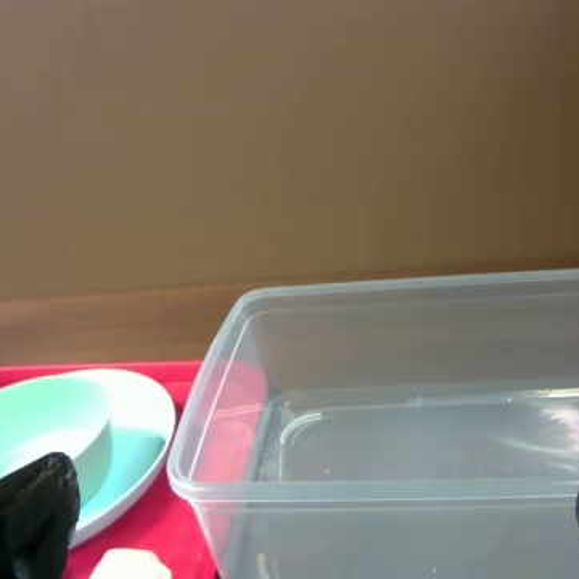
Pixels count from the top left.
**Should the bowl @ (45, 415) go left or right if it is to be horizontally centred in this photo?
Options: left | right**
right

**is the plate @ (137, 396) sitting to the left of the fingers?
Options: Yes | No**
Yes

